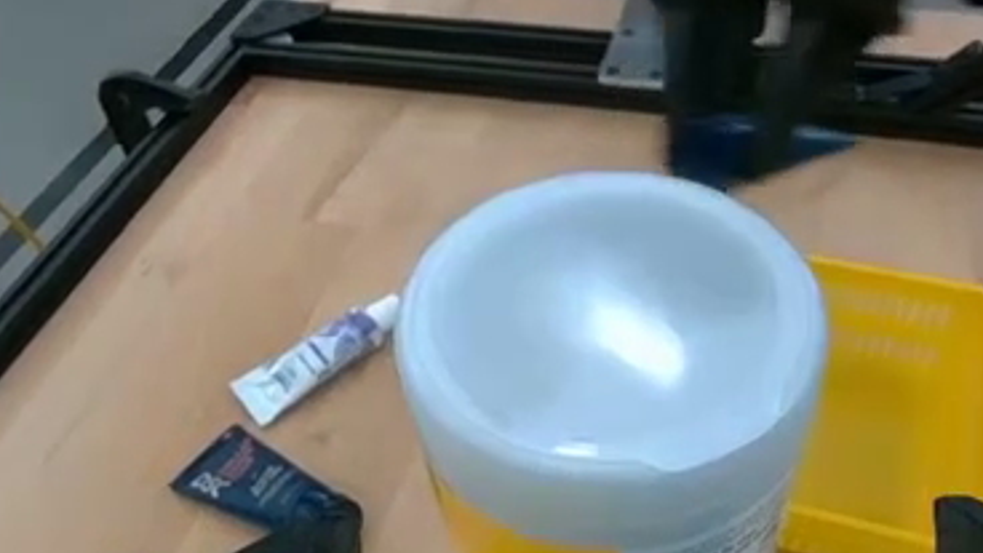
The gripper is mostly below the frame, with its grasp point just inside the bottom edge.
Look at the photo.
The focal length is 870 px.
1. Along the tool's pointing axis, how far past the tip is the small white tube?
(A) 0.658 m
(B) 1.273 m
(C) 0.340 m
(C)
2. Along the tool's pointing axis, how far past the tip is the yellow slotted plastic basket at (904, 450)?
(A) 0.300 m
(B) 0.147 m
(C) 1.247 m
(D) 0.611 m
(A)
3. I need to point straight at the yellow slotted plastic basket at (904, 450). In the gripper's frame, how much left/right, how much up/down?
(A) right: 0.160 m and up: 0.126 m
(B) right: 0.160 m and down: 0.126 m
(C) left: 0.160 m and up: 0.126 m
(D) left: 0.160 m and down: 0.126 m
(B)
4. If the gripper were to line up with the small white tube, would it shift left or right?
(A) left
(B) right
(A)
